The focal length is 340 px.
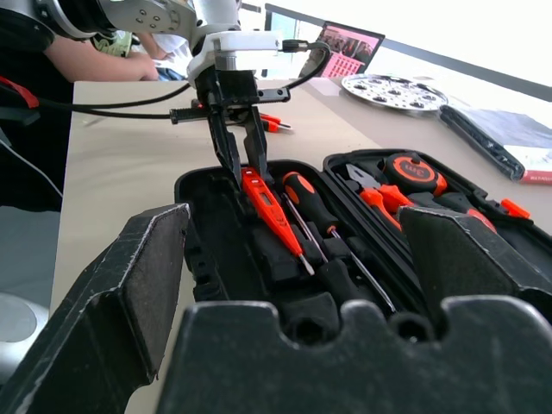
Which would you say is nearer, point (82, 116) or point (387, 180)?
point (387, 180)

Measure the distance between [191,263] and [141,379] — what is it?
0.170 m

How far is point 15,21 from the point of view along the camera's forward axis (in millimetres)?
298

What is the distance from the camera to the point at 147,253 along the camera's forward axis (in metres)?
0.069

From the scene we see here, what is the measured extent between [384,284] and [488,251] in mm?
191

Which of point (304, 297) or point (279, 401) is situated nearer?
point (279, 401)

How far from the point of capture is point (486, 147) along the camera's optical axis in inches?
19.76

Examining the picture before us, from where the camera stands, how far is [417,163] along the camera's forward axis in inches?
14.82

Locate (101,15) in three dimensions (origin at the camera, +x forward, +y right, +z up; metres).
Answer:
(0.306, -0.153, 0.168)

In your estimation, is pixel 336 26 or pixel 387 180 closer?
pixel 387 180

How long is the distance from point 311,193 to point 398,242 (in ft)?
0.288

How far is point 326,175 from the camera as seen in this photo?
346mm

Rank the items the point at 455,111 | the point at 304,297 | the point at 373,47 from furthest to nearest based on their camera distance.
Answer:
the point at 373,47 → the point at 455,111 → the point at 304,297

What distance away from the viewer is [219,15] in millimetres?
298

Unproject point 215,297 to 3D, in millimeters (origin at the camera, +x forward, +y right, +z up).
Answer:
(218, -36, -61)

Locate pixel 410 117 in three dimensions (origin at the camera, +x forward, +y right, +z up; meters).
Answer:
(0.623, 0.256, 0.155)

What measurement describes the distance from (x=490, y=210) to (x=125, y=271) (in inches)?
14.03

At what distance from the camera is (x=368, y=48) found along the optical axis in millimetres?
915

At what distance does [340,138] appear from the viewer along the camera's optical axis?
507mm

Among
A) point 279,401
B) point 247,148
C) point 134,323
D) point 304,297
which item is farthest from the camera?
point 247,148

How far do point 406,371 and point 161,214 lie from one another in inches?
2.45

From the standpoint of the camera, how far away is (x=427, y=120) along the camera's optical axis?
621mm

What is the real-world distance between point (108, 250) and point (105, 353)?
0.021m
